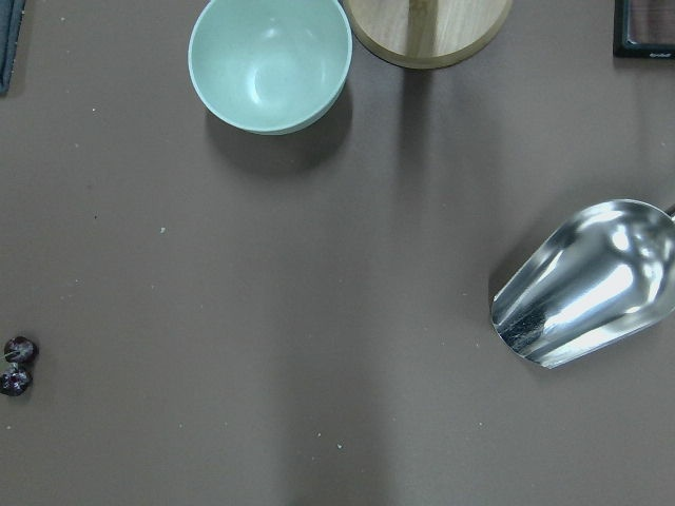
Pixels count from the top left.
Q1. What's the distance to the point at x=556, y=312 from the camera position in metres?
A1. 0.377

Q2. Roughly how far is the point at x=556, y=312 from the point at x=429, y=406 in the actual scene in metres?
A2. 0.126

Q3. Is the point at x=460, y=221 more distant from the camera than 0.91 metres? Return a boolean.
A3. False

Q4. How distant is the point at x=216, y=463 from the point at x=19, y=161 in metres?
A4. 0.341

